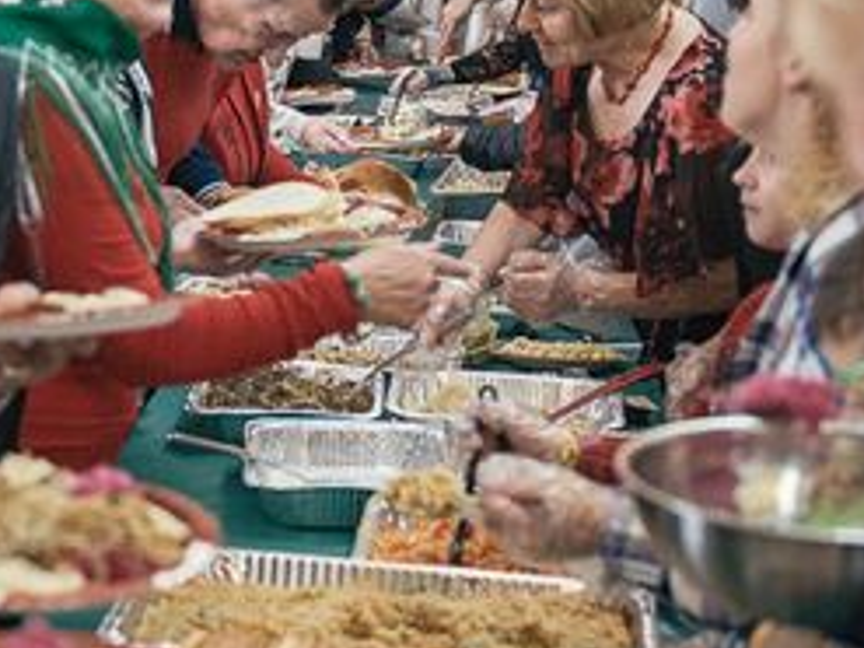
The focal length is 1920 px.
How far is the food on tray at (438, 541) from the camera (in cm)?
264.8
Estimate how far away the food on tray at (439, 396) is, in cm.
348.8
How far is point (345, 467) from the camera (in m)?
3.131
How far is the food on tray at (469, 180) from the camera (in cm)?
585.9
